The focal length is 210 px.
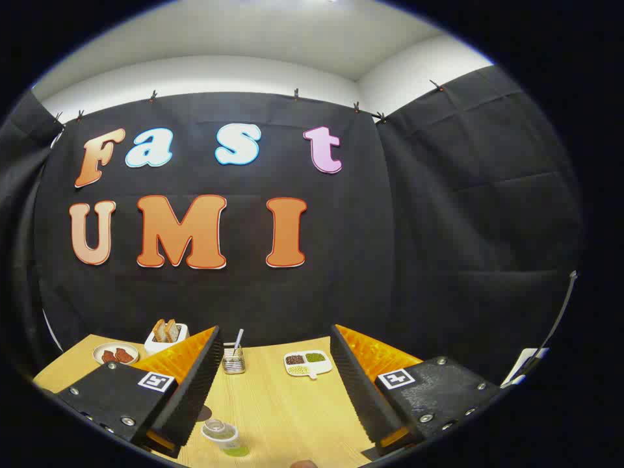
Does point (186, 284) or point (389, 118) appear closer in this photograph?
point (186, 284)

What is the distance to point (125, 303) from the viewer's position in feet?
1.768

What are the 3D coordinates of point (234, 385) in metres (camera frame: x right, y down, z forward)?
(-0.197, 0.494, 0.427)

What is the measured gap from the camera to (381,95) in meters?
1.188

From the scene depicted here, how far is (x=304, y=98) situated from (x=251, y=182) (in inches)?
25.71

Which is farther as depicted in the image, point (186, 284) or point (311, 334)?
point (311, 334)

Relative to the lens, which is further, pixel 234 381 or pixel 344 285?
pixel 344 285

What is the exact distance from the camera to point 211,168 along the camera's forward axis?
0.699 meters

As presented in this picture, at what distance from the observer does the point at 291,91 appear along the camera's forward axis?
1.069 meters

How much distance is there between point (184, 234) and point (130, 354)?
1.833 ft

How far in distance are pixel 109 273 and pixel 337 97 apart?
175.0cm

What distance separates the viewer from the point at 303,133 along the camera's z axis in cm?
86.4

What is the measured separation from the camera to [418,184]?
0.891m

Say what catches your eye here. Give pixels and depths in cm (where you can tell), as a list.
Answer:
- utensil (233,359): 51.1 cm
- clear cup (225,435)
- wooden table (277,403)

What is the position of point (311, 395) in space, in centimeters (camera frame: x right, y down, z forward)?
(2.3, 48.3, 40.4)

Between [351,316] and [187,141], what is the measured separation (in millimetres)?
1083

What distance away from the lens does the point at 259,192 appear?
2.466 ft

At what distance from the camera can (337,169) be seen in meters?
0.909
